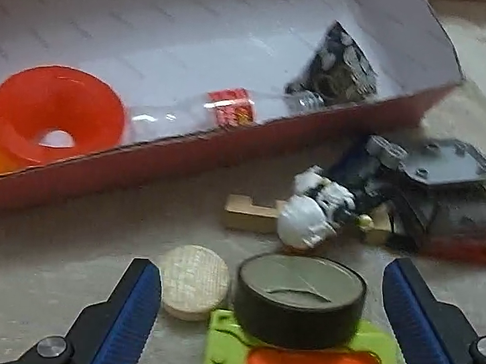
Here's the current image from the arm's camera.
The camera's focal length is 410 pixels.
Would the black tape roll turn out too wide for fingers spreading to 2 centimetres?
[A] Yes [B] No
A
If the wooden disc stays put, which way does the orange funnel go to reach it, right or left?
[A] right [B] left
A
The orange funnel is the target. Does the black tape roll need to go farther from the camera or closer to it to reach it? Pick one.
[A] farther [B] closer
A
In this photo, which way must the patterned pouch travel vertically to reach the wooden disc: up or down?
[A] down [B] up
A
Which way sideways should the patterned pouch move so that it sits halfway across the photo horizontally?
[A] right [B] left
B
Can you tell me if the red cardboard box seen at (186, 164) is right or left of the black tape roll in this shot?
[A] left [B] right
A
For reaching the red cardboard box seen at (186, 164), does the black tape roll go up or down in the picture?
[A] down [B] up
B
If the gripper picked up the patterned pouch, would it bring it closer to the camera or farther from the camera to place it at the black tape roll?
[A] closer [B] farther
A
